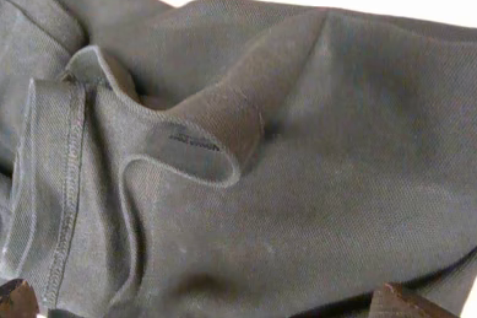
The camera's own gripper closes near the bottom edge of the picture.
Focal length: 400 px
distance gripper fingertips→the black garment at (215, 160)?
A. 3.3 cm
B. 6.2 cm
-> B.
